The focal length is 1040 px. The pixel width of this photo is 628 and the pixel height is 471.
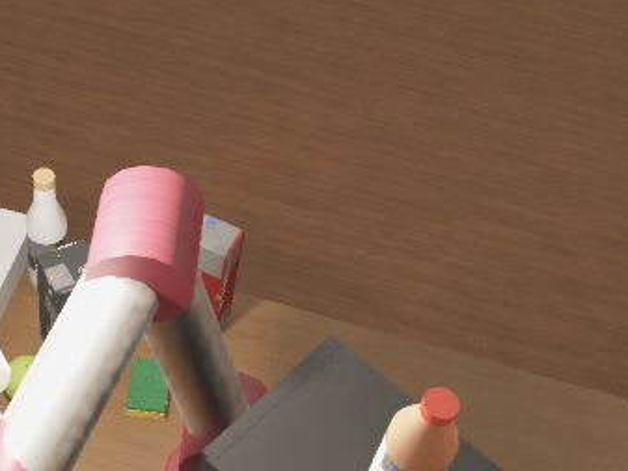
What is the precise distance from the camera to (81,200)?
261.5 centimetres

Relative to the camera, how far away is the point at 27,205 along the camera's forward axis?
2573mm

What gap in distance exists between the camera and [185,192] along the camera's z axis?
103.5 cm

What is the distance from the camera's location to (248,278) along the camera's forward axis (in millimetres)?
2544

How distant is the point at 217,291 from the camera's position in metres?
1.507

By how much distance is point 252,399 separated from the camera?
51.23 inches

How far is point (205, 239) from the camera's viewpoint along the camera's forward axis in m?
1.457

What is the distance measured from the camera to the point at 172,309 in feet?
3.354
